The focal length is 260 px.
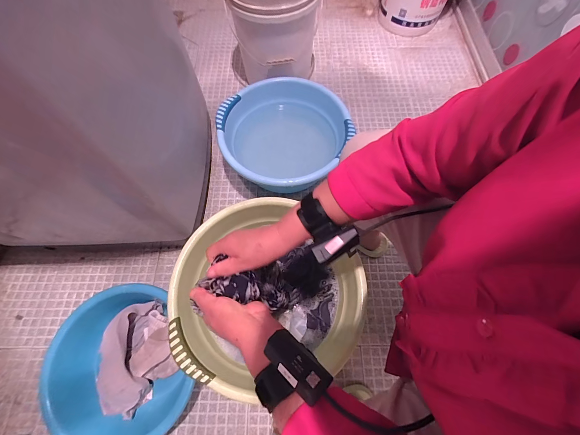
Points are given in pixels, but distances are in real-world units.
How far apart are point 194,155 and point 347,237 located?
0.787 metres

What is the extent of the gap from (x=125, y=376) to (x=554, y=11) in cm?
150.7

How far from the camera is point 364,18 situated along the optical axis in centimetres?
117.3

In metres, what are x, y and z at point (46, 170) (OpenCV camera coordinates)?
(-0.648, -0.125, 0.688)

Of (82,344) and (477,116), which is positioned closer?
(477,116)

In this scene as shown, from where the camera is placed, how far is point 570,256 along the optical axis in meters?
0.153

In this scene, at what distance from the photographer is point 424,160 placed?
0.957 feet

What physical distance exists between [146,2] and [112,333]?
82.5 cm

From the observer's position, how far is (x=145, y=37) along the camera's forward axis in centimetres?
71.2

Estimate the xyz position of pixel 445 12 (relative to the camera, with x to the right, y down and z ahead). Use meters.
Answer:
(0.709, -0.933, 1.176)

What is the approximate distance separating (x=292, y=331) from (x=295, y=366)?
0.407 m

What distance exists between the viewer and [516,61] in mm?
901

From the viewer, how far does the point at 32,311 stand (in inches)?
28.81

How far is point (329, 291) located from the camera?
0.681m

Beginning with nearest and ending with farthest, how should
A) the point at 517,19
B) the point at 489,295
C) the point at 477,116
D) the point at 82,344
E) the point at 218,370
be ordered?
1. the point at 489,295
2. the point at 477,116
3. the point at 218,370
4. the point at 82,344
5. the point at 517,19

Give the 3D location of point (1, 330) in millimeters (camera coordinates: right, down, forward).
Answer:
(-802, 313, 717)

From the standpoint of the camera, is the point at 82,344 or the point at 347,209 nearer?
the point at 347,209

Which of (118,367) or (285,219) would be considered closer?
(285,219)

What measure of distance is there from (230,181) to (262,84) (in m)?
0.328

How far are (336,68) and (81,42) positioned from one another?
0.866m

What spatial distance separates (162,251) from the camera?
2.637ft

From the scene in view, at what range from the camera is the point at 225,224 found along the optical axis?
68.3 centimetres

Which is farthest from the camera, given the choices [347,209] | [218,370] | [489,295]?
[218,370]
